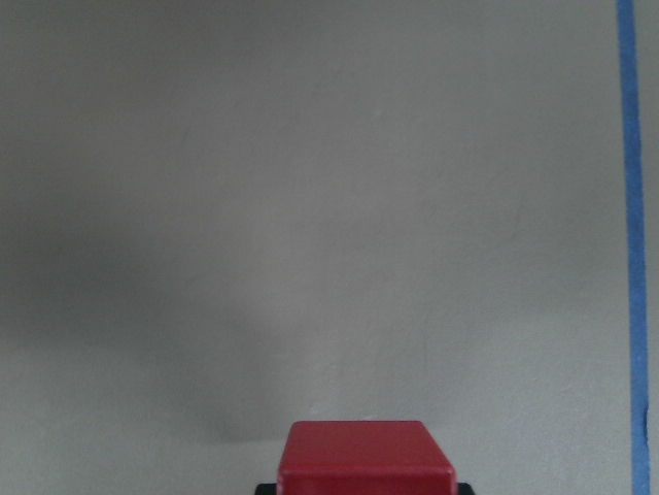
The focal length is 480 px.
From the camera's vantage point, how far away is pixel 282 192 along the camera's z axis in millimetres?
234

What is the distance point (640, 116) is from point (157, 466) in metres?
0.304

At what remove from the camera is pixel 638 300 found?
0.829ft

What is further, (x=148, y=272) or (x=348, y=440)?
(x=148, y=272)

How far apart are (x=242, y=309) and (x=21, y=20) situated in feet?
0.562

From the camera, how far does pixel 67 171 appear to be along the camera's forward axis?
0.733 ft

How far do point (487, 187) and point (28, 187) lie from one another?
222 millimetres

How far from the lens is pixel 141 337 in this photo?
225mm

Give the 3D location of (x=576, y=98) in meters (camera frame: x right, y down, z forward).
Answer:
(0.130, -0.080, 0.252)

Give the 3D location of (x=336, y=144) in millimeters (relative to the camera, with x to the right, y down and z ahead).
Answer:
(3, -52, 238)

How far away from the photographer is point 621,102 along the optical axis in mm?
255

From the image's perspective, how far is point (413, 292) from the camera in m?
0.240

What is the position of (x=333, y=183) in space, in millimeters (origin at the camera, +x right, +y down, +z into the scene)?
(2, -33, 237)

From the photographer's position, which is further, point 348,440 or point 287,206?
point 287,206

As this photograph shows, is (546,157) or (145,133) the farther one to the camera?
(546,157)

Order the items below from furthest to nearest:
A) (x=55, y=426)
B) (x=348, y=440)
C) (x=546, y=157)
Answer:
(x=546, y=157), (x=55, y=426), (x=348, y=440)

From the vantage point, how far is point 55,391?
0.723 feet

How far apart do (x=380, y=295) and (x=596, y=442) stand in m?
0.138

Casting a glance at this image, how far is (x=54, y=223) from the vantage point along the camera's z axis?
0.222 metres

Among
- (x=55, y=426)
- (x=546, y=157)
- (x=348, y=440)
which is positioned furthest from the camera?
(x=546, y=157)

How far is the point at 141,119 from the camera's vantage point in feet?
0.748

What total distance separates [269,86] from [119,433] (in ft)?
0.590

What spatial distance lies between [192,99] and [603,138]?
8.39 inches
